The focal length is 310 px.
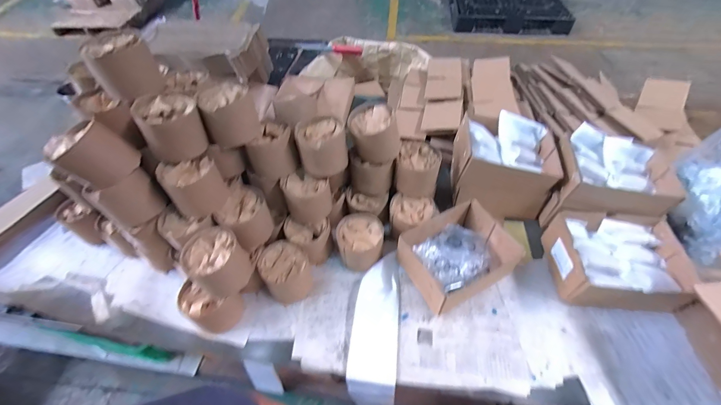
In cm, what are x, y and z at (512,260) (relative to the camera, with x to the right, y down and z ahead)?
(28.2, 10.8, 58.5)

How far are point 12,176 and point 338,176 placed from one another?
3.066 feet

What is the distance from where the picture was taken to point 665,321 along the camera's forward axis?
1.797ft

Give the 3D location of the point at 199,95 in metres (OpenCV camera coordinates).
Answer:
(-0.281, -0.187, 0.547)

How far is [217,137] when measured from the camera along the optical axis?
0.570 m

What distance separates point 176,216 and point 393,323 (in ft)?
1.466

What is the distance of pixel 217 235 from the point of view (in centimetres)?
55.3

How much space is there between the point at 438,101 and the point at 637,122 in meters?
0.467

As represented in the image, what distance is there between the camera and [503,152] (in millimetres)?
656

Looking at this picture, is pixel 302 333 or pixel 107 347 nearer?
pixel 302 333

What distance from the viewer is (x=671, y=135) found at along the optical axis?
0.740 m

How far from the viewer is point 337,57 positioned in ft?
4.357

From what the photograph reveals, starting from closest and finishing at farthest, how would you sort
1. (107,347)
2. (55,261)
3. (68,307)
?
(68,307) → (55,261) → (107,347)

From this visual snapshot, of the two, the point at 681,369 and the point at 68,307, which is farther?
the point at 68,307

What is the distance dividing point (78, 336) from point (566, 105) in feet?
4.947

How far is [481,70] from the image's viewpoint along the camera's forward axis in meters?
0.879

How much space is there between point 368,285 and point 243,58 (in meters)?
0.779

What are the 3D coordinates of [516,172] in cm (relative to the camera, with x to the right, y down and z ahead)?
(32.5, -6.2, 65.3)

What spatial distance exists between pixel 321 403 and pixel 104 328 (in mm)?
839

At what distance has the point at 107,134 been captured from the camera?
1.706 feet

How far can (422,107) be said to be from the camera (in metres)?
0.830

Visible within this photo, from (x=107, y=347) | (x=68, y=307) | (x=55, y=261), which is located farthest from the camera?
(x=107, y=347)
